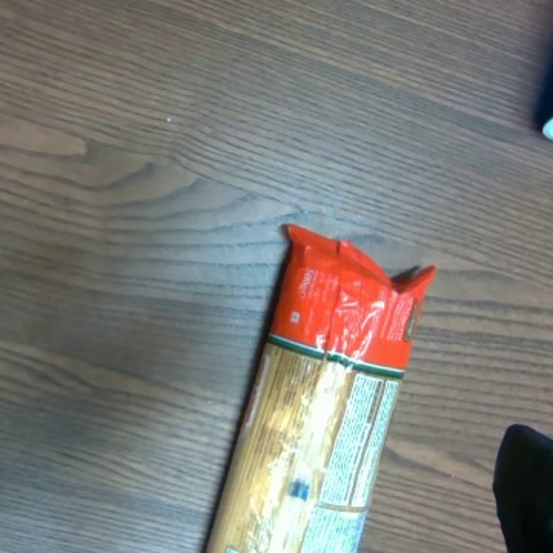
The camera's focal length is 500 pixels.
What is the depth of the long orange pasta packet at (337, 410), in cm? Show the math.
Physical span: about 7.8 cm
Opposite edges: (254, 389), (388, 424)
Span in the image = sqrt((388 - 254)^2 + (424 - 389)^2) = 138 px
Depth = focal length * physical span / span in the image = 500 * 7.8 / 138 = 28.3 cm
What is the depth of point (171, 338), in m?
0.30
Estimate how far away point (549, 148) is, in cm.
32.9
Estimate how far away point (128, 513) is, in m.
0.30
